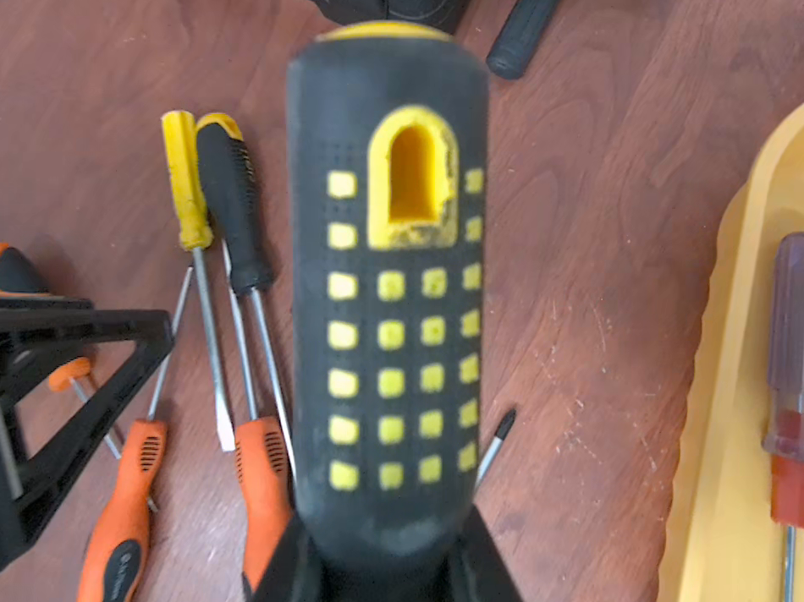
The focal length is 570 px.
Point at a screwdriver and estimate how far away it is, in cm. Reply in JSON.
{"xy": [180, 122], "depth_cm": 29.5}
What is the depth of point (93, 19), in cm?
34.3
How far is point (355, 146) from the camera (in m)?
0.06
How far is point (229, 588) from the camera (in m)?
0.26
